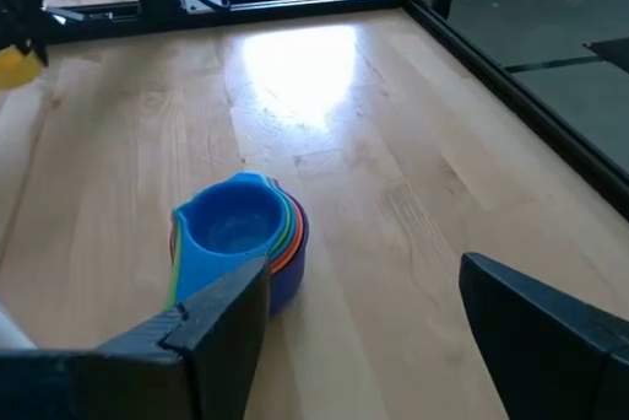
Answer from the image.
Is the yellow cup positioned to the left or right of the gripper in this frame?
left
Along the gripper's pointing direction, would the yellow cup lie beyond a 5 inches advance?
yes
